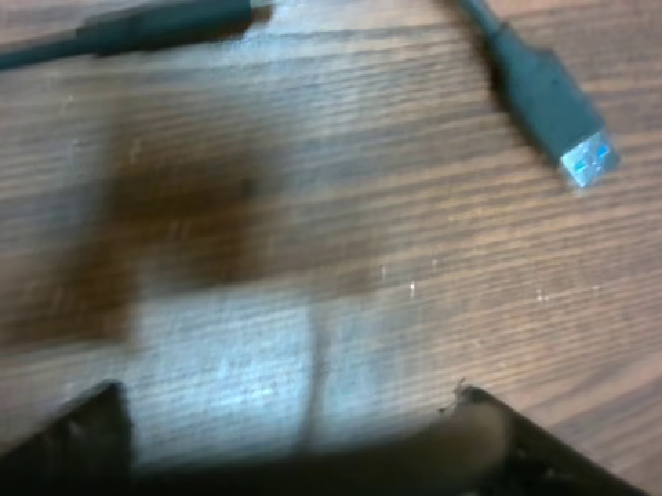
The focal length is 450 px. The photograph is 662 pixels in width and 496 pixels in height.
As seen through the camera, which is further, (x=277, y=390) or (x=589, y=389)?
(x=589, y=389)

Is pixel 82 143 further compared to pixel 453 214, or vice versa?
pixel 453 214

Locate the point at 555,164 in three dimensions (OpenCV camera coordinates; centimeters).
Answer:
(6.2, -2.3, 12.9)

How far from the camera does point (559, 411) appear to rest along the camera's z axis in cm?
15.7

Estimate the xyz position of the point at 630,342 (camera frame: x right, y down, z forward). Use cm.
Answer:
(10.1, 3.2, 15.8)

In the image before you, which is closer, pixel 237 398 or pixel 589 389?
pixel 237 398

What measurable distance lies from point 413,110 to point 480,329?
0.069 metres

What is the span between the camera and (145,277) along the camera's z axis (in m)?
0.107

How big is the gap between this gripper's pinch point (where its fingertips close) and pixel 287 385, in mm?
31

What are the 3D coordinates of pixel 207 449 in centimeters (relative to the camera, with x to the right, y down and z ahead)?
(-3.5, 5.7, 12.4)

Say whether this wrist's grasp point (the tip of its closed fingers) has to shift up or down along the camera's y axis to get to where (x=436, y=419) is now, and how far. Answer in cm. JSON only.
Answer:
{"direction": "down", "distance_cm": 2.0}

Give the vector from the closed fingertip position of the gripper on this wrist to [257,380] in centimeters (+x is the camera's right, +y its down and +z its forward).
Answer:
(-1.2, 0.3, 2.8)

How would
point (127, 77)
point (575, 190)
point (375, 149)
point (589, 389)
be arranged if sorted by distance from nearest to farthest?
point (127, 77), point (375, 149), point (575, 190), point (589, 389)

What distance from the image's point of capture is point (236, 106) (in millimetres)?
103

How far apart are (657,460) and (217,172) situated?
0.194 m

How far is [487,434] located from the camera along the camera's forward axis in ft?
0.278

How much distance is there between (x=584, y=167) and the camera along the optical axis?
0.415 ft

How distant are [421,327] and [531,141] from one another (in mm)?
60

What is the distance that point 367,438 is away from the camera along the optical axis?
13.8cm

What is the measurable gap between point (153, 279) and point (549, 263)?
114 millimetres

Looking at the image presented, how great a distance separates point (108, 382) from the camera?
0.111 m

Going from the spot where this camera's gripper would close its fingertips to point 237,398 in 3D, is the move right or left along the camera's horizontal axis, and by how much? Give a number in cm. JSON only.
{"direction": "left", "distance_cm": 1.8}

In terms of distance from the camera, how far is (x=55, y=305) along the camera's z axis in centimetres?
10.2

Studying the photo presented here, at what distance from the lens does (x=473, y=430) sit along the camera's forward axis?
3.60 inches

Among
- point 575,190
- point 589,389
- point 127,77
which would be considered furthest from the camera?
point 589,389

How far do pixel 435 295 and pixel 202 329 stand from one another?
6.6 centimetres

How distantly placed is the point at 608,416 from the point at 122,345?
0.164 m
